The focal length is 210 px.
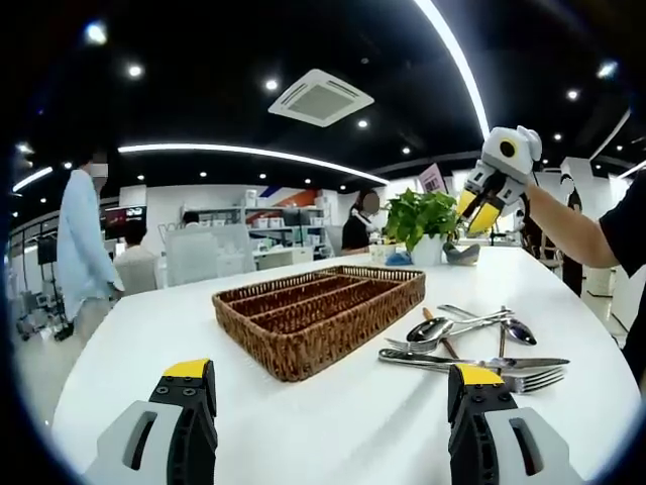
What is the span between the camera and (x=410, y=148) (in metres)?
3.60

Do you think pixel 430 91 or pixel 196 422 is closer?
pixel 196 422

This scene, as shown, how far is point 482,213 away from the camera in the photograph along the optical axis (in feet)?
0.65

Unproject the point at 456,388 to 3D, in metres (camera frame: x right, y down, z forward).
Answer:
(0.058, 0.060, 0.078)

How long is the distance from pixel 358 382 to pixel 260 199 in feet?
16.31

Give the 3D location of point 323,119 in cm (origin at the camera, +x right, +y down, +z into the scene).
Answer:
(-14.9, -182.1, 225.2)

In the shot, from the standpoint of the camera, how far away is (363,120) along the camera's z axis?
265.6cm

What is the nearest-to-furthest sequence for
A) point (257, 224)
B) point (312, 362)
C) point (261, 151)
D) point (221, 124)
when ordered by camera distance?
1. point (312, 362)
2. point (221, 124)
3. point (261, 151)
4. point (257, 224)

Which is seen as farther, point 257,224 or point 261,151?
point 257,224

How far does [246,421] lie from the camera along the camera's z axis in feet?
0.40

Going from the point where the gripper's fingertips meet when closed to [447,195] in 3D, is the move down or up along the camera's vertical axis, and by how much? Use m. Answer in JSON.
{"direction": "up", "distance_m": 0.300}

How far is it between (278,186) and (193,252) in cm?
445.2

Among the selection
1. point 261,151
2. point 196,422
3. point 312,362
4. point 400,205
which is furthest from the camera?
point 261,151

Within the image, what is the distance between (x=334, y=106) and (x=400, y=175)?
346.4 cm

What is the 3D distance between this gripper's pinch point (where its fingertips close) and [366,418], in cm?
7.0

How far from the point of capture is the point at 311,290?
0.41m

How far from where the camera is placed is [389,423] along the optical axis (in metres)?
0.12

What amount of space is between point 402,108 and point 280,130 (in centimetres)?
184.0

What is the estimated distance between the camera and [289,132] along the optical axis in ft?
9.40

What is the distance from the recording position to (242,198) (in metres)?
4.16

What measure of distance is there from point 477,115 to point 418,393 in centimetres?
324.0

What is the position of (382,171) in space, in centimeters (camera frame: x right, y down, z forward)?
(112.2, -222.4, 470.7)

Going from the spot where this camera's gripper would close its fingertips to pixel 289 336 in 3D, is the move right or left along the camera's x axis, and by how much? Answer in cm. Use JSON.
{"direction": "left", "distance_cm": 3.8}

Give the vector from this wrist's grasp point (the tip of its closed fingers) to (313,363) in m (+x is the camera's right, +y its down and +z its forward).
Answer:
(-0.019, 0.047, 0.069)

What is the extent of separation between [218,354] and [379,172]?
17.367 ft

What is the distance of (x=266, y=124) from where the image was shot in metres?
2.50

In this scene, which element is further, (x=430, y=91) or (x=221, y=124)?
(x=221, y=124)
